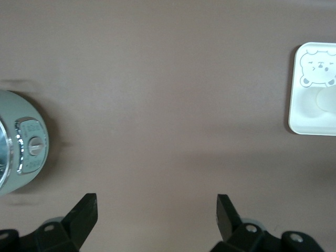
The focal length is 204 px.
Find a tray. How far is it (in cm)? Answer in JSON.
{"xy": [309, 124], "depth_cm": 50.6}
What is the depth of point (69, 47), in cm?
49.3
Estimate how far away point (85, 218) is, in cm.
13.2
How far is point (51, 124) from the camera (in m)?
0.512
